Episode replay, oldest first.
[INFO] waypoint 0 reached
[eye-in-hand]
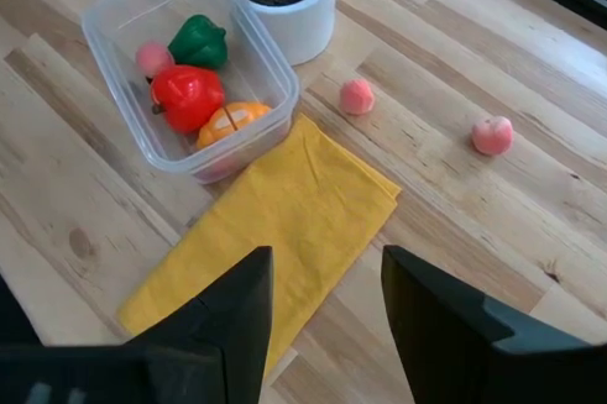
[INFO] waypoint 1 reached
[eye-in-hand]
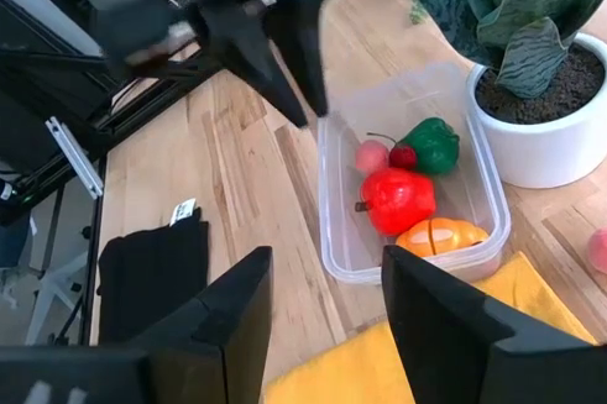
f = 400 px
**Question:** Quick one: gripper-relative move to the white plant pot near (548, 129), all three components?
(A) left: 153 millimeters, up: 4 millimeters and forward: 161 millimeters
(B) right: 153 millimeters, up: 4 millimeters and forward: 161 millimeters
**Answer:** B

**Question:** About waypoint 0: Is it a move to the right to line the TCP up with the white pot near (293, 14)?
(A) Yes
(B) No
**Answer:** B

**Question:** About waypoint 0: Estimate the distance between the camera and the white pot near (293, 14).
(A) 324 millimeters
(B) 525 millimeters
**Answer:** A

